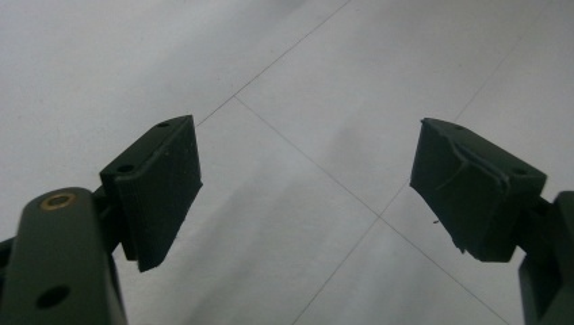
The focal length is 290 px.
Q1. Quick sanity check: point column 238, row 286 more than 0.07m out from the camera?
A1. Yep

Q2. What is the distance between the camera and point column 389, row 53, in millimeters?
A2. ~163mm

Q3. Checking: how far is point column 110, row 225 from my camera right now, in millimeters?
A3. ~73mm

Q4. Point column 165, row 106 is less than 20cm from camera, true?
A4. Yep

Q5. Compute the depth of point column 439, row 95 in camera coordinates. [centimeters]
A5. ~15.3cm

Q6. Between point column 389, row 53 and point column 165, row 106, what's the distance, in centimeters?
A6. ~12.4cm

